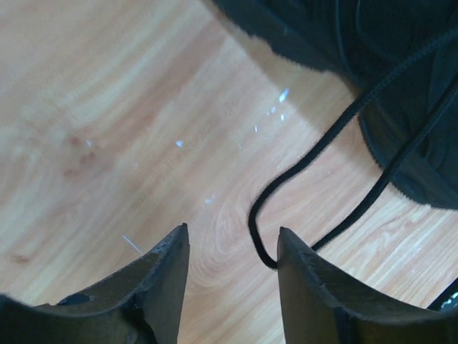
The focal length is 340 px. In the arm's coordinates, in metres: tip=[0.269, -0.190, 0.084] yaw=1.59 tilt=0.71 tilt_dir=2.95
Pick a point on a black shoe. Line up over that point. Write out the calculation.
Black shoe: pixel (456, 63)
Where the gripper would land: (213, 197)
Error right in the image ≈ 0.079 m
Error up in the image ≈ 0.070 m
Image right, in the arm's axes = (cos(yaw), sin(yaw)) = (cos(1.59), sin(1.59)) = (-0.019, 1.000)
Image up, in the arm's axes = (-sin(yaw), cos(yaw)) = (-1.000, -0.019)
Move = error right × image right + error up × image up = 0.079 × (-0.019, 1.000) + 0.070 × (-1.000, -0.019) = (-0.072, 0.078) m
Target = tip + move = (0.269, -0.190) + (-0.072, 0.078) = (0.197, -0.112) m
Distance to move = √((-0.072)² + 0.078²) = 0.106 m
Lined up before the move (within 0.02 m)? 0.106 ≥ 0.02, so no
